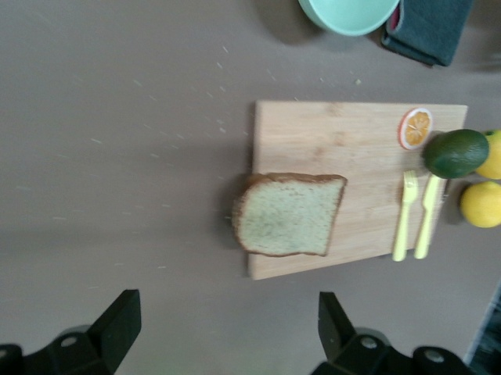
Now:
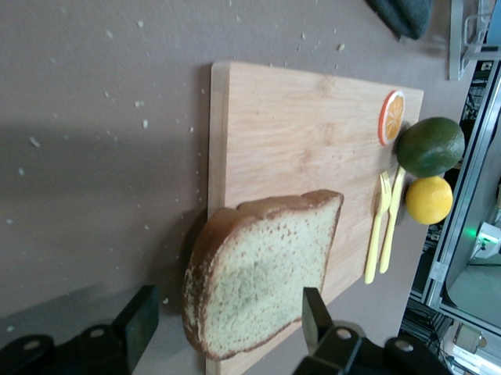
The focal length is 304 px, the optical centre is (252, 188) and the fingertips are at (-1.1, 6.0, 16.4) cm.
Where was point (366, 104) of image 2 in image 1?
[380, 119]
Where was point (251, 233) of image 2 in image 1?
[267, 187]
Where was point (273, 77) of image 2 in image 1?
[290, 107]
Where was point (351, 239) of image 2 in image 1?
[371, 217]
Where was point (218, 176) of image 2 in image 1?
[256, 157]
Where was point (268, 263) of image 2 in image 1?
[280, 207]
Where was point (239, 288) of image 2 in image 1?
[261, 216]
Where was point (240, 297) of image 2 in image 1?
[261, 221]
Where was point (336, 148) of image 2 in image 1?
[348, 148]
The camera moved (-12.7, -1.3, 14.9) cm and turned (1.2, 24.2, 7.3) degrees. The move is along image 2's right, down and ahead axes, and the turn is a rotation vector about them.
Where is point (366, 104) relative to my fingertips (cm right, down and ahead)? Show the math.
Match in image 1: (380, 119)
Lens distortion: small
Corrected for the turn = (380, 119) rotated by (-1.2, -24.2, -7.3) degrees = (236, 124)
Shift in x = 236 - 366 = -130 px
Pixels from centre = 236 - 252 = -16 px
Depth = (focal length * move right - pixels from centre * move ahead) / shift = (304 * (-12.7) - (-16) * 14.9) / (-130) = (-3860.8 - (-238.4)) / (-130) = -3622.4 / (-130) = 27.9 cm
Right of the camera = (x - centre x) * depth / focal length = (366 - 252) * 27.9 / 304 = 10.5 cm
Down from the camera = (y - centre y) * depth / focal length = (104 - 188) * 27.9 / 304 = -7.7 cm
Offset = (right, down, depth) - fingertips = (10.5, -7.7, 27.9) - (-1.1, 6.0, 16.4) = (11.6, -13.7, 11.5) cm
Between the fingers? no
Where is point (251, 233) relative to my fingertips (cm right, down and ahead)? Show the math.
Match in image 1: (267, 187)
Lens distortion: small
Corrected for the turn = (267, 187) rotated by (-1.2, -24.2, -7.3) degrees = (134, 200)
Shift in x = 134 - 251 = -117 px
Pixels from centre = 134 - 252 = -118 px
Depth = (focal length * move right - pixels from centre * move ahead) / shift = (304 * (-12.7) - (-118) * 14.9) / (-117) = (-3860.8 - (-1758.2)) / (-117) = -2102.6 / (-117) = 18.0 cm
Right of the camera = (x - centre x) * depth / focal length = (251 - 252) * 18.0 / 304 = -0.1 cm
Down from the camera = (y - centre y) * depth / focal length = (233 - 188) * 18.0 / 304 = 2.7 cm
Offset = (right, down, depth) - fingertips = (-0.1, 2.7, 18.0) - (-1.1, 6.0, 16.4) = (1.0, -3.3, 1.6) cm
Between the fingers? no
